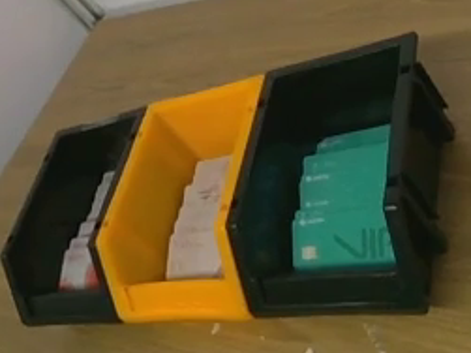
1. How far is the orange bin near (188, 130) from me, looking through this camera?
62.8cm
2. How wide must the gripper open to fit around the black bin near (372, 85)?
12.9cm
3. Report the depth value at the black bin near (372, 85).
53.0cm
